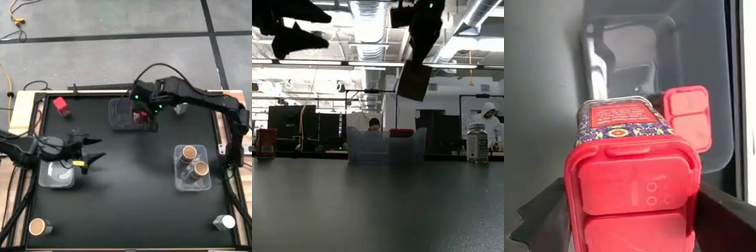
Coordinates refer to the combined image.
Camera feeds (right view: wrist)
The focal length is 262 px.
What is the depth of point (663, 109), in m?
0.241
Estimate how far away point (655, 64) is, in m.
0.335
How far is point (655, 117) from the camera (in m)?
0.107
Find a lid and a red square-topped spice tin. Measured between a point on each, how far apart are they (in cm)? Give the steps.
Lid: at (575, 217), depth ≈ 8.7 cm
Red square-topped spice tin: at (632, 209), depth ≈ 8.5 cm
Difference across the image ≈ 1.9 cm
Depth difference = 8.7 - 8.5 = 0.2 cm
Distance = √(difference across the image² + depth difference²) = √(1.9² + 0.2²) = 1.9 cm
